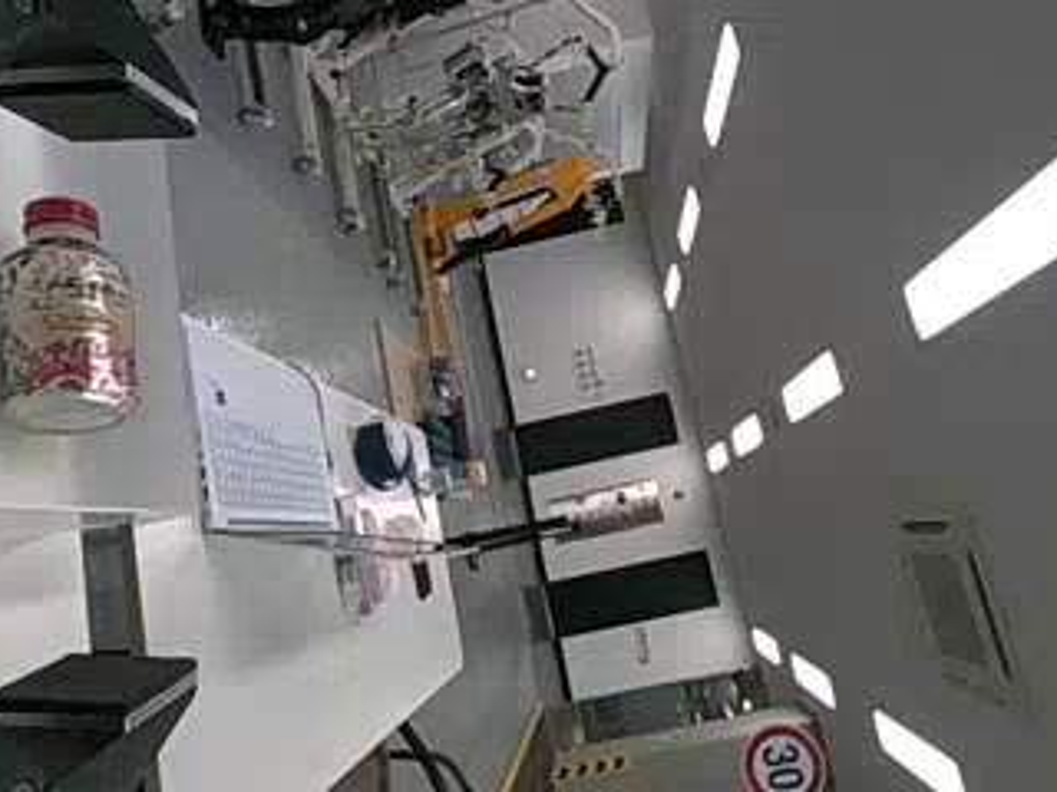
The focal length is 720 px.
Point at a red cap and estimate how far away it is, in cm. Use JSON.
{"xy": [47, 209], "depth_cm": 41.0}
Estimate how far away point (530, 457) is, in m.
10.08
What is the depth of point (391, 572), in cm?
134.5
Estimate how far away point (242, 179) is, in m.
2.96
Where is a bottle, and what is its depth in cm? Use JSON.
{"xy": [67, 354], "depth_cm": 38.0}
